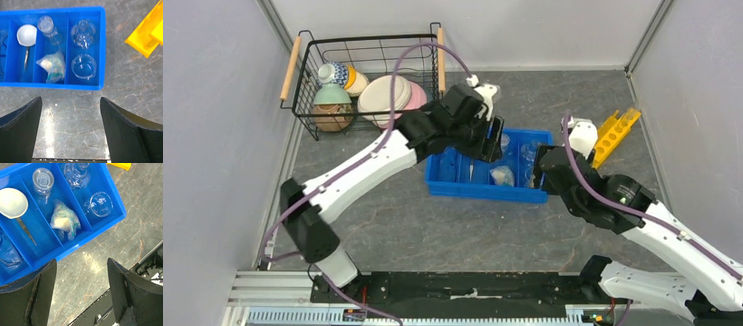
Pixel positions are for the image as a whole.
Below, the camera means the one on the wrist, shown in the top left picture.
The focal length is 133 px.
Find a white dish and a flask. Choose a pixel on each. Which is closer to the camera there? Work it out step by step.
White dish: at (27, 35), depth: about 39.4 cm
Flask: at (83, 32), depth: about 32.2 cm
Depths: 32.2 < 39.4
Answer: flask
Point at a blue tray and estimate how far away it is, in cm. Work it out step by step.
Location: (39, 85)
Edges: (36, 87), (38, 9)
Apparent span = sqrt((38 - 36)^2 + (87 - 9)^2) = 78 px
Physical span: about 19.4 cm
Distance from the camera = focal length * physical span / apparent span = 133 * 19.4 / 78 = 33.1 cm
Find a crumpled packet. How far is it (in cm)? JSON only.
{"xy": [51, 64], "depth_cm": 35.0}
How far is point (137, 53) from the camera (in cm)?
36.9
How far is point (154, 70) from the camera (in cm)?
35.9
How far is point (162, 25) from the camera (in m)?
0.280
